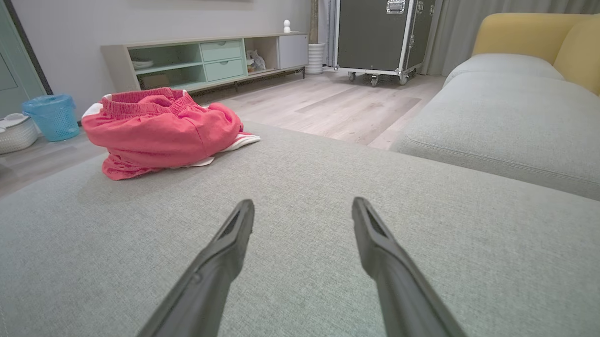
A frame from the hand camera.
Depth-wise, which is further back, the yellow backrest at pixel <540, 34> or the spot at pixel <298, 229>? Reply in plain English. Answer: When the yellow backrest at pixel <540, 34> and the spot at pixel <298, 229> are compared by camera distance, the farther is the yellow backrest at pixel <540, 34>.
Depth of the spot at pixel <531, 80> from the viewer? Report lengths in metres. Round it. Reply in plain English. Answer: The spot at pixel <531, 80> has a depth from the camera of 0.96 m.
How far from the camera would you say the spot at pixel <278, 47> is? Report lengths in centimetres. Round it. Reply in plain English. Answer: In this image, the depth of the spot at pixel <278, 47> is roughly 265 cm.
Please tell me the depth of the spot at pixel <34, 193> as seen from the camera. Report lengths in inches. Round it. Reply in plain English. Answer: Along the camera's viewing axis, the spot at pixel <34, 193> is 13 in out.
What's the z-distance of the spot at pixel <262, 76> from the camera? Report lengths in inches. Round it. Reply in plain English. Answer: Looking through the camera, the spot at pixel <262, 76> is about 126 in away.
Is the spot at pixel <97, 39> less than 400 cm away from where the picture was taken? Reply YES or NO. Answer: YES
